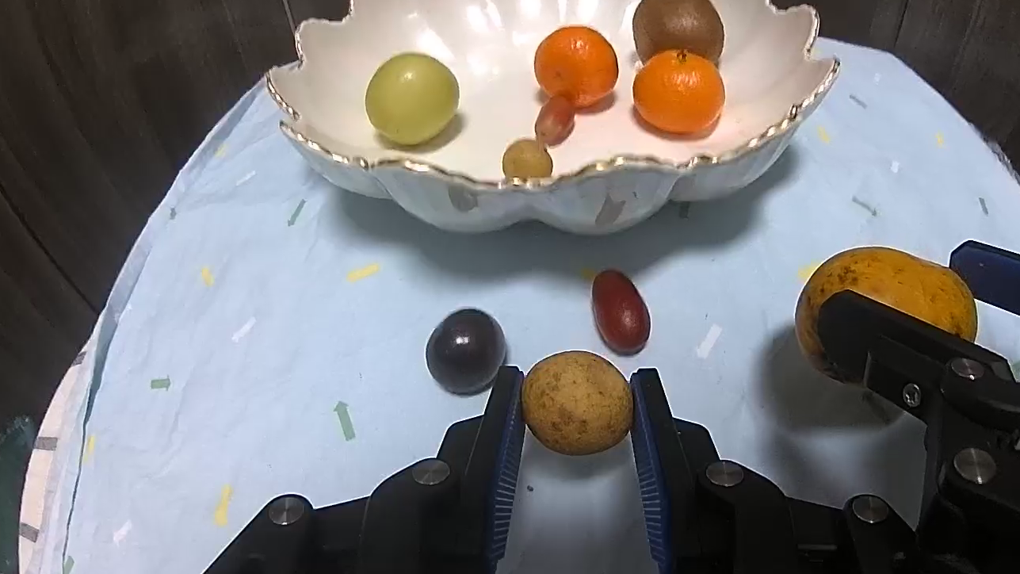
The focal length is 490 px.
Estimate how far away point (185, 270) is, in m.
0.193
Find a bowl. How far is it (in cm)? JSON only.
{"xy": [483, 17], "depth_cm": 31.1}
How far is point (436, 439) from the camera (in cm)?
15.1
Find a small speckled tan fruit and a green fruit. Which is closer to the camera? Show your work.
Small speckled tan fruit: at (575, 400), depth ≈ 10.4 cm
Green fruit: at (413, 93), depth ≈ 21.3 cm
Compare the depths: 10.4 < 21.3
Closer to the camera: small speckled tan fruit
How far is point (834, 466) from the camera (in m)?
0.138
